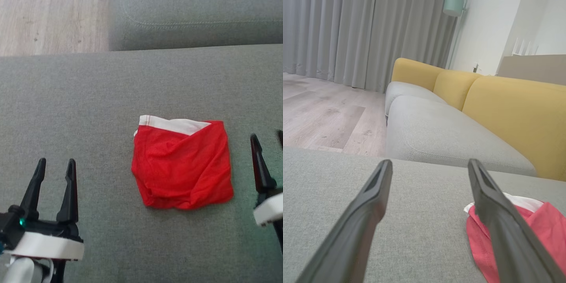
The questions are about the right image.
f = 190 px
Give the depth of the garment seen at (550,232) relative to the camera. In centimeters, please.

About 23.5 centimeters

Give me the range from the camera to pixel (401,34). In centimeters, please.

About 322.7 centimeters

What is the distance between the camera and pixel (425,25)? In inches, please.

About 127.5 inches

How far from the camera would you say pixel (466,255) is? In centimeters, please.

About 21.8 centimeters

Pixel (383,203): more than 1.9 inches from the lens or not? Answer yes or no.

Yes

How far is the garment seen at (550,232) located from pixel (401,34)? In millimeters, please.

About 3574 millimeters

